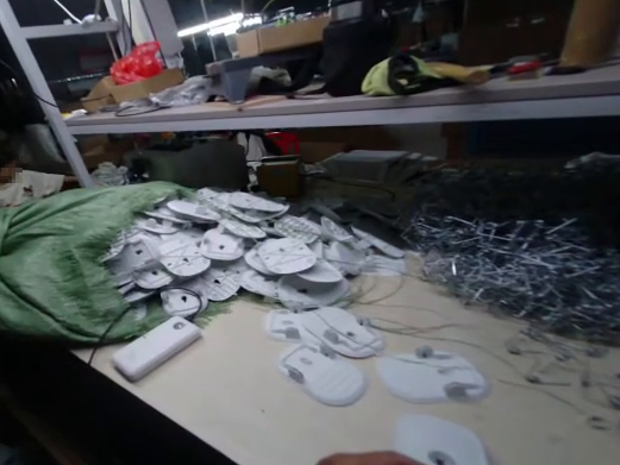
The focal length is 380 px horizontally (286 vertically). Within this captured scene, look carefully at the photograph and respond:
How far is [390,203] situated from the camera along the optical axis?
1.15 metres

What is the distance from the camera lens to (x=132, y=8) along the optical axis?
91.0cm

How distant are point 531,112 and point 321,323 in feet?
1.55

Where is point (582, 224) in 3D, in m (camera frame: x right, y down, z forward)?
(0.377, -0.022, 0.716)

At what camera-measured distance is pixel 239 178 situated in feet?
4.23

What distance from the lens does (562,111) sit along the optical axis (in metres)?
0.54

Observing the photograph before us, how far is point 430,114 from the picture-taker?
1.842 ft

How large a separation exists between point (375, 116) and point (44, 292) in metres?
0.68

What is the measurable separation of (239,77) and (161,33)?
2.075 feet

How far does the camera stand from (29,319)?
0.57 meters

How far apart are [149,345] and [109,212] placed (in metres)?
0.36

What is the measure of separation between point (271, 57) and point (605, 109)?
1.491 feet

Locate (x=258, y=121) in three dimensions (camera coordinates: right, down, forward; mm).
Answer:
(-88, -261, 658)

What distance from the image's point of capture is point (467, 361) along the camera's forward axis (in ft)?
2.06

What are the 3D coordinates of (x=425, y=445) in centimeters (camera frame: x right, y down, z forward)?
(10.7, 29.0, 47.2)

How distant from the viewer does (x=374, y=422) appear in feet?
1.68

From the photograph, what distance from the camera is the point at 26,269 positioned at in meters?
0.61

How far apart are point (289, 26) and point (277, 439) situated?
2.604ft
